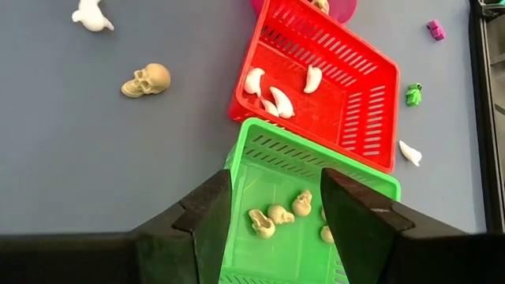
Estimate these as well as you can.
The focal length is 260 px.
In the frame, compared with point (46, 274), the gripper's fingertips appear higher.
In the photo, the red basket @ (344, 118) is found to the right of the gripper.
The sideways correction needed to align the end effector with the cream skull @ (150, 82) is 8 centimetres left.
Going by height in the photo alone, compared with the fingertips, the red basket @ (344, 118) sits higher.
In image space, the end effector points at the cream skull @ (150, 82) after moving up.
